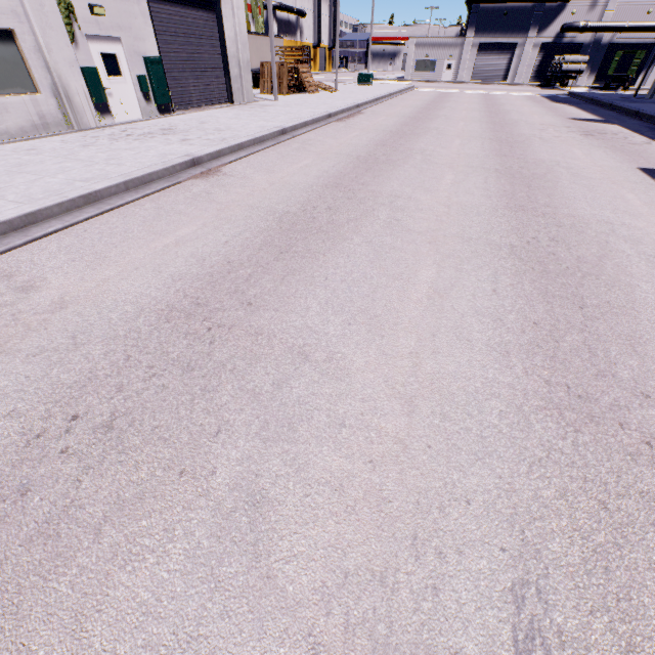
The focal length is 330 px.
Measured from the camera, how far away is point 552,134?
1328 centimetres

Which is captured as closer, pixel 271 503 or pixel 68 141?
pixel 271 503

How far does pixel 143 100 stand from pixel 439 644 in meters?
17.7

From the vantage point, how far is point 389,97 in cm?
2512

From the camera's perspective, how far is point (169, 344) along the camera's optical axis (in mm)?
3131

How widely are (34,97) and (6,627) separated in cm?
1388

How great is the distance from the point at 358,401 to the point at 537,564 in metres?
1.42

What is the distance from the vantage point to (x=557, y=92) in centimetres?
3528

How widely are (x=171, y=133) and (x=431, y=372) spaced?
37.9ft

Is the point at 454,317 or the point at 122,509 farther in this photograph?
the point at 454,317

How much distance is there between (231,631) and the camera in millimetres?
1566

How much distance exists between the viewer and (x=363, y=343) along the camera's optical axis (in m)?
3.19

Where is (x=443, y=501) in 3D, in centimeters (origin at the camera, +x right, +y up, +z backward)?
(73, -109, -205)

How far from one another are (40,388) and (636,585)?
13.8ft

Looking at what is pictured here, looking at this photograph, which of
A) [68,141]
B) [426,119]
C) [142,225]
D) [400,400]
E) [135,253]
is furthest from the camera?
[426,119]

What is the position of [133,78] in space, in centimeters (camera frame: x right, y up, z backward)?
(-749, 962, -1265)

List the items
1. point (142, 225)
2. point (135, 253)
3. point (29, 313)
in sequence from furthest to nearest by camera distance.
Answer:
point (142, 225), point (135, 253), point (29, 313)

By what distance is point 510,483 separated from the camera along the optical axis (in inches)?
84.5

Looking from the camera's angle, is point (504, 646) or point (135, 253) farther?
point (135, 253)

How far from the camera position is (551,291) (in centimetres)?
400

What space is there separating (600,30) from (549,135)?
48392mm

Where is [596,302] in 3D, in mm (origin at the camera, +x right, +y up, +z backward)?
(3139, 293, -3826)

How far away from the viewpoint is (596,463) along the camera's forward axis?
2.27m
